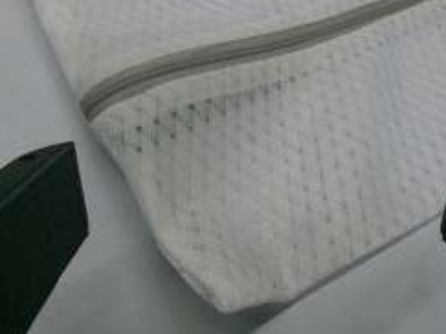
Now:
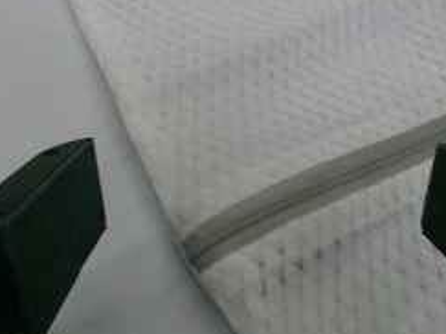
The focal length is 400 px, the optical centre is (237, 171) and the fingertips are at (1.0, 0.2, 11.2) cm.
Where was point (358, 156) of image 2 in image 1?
[236, 43]
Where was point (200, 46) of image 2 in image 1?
out of view
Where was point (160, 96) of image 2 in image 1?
[73, 0]
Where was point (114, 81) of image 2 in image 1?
out of view
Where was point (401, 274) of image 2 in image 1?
[266, 131]
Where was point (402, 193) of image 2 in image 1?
[272, 72]
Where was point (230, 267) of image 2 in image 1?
[114, 112]
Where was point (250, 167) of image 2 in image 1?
[141, 47]
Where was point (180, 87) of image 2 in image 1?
out of view
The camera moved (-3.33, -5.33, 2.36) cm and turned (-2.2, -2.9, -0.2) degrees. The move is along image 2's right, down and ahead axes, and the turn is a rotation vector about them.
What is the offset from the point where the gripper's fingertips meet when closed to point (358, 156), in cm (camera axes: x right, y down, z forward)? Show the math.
Match in image 1: (236, 43)
Lens distortion: small
Without the rotation = (236, 43) rotated by (2.2, 2.9, 0.2) degrees = (257, 26)
Disparity in y = 26 − 156 = -130 px
Pixels from centre = 26 − 171 = -145 px
Depth = (focal length × move down − pixels from centre × move ahead) ÷ disparity = (400 × (-5.33) − (-145) × 2.36) ÷ (-130) = (-2132 − (-342.2)) ÷ (-130) = -1789.8 ÷ (-130) = 13.8 cm
Right of the camera = (x − centre x) × depth ÷ focal length = (358 − 237) × 13.8 ÷ 400 = 4.2 cm
Down from the camera = (y − centre y) × depth ÷ focal length = (156 − 171) × 13.8 ÷ 400 = -0.5 cm
Offset = (right, down, depth) − fingertips = (4.2, -0.5, 13.8) − (1.0, 0.2, 11.2) = (3.2, -0.7, 2.6) cm
Between the fingers? no
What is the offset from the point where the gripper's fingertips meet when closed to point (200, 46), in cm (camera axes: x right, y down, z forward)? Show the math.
Match in image 1: out of view, so can't triangulate
Estimated depth ≈ 16.4 cm
Right of the camera = (x − centre x) × depth ÷ focal length = (200 − 237) × 16.4 ÷ 400 = -1.5 cm
Down from the camera = (y − centre y) × depth ÷ focal length = (46 − 171) × 16.4 ÷ 400 = -5.1 cm
Offset = (right, down, depth) − fingertips = (-1.5, -5.1, 16.4) − (1.0, 0.2, 11.2) = (-2.5, -5.3, 5.2) cm
Between the fingers? no
